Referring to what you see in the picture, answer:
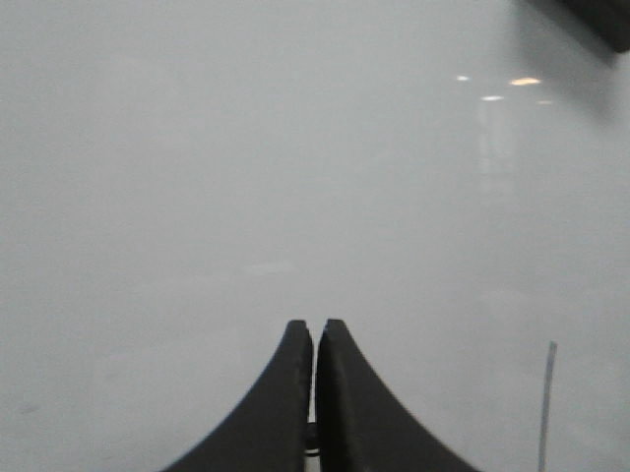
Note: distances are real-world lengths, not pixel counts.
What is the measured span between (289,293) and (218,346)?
0.043 meters

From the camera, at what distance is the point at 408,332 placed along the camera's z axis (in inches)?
11.09

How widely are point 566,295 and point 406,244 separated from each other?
0.152m

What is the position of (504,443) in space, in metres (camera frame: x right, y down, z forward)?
(0.125, 0.151, 0.325)

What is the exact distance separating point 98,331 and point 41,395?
3.1 centimetres

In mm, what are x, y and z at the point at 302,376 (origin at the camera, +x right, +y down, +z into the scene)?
(-2, 28, 86)

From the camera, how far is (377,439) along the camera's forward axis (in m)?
0.069

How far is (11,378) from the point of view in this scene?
18.9 centimetres

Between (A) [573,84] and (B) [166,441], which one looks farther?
(A) [573,84]

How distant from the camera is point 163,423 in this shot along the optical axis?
0.218m

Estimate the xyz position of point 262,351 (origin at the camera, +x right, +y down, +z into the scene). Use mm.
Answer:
(-27, 67, 242)

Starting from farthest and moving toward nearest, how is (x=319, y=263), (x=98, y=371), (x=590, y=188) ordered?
(x=590, y=188)
(x=319, y=263)
(x=98, y=371)

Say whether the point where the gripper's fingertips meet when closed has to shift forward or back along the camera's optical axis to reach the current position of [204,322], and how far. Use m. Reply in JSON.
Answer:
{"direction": "forward", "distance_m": 0.108}

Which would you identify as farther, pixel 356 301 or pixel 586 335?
pixel 586 335

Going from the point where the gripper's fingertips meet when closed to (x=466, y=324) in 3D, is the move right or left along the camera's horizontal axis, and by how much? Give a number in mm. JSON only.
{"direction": "right", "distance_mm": 94}

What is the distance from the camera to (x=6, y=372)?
0.616 ft

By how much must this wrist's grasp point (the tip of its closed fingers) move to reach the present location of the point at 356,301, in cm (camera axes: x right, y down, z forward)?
(2.3, 1.3, 14.8)

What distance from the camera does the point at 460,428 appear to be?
305 mm

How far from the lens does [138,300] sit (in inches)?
8.28

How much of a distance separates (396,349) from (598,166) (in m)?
0.223

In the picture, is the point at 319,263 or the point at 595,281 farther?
the point at 595,281

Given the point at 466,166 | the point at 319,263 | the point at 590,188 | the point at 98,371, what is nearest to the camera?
the point at 98,371

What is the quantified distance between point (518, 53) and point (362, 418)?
326 millimetres

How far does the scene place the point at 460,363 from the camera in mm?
303

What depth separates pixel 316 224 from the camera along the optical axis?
255 millimetres

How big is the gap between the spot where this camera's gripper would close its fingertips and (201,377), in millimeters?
127
